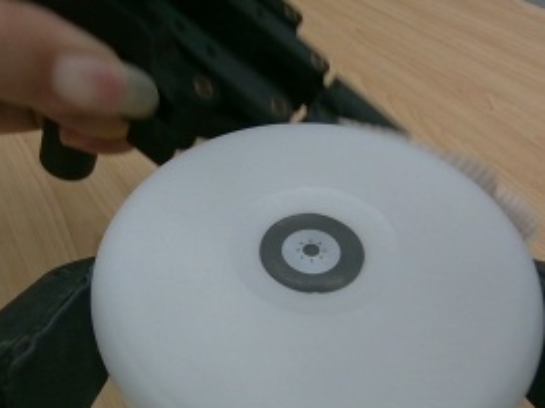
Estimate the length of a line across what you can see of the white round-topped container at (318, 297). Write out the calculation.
Actual size ≈ 6.7 cm
Opposite edges: (94, 310), (541, 310)
Apparent size = 541 - 94 = 447 px
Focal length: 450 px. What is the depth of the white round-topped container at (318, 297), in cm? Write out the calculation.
Depth = focal length * actual size / apparent size = 450 * 6.7 / 447 = 6.7 cm
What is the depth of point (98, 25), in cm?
11.0
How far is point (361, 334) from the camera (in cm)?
6.3
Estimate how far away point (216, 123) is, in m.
0.122
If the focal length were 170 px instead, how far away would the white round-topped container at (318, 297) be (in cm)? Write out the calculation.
Depth = focal length * actual size / apparent size = 170 * 6.7 / 447 = 2.5 cm
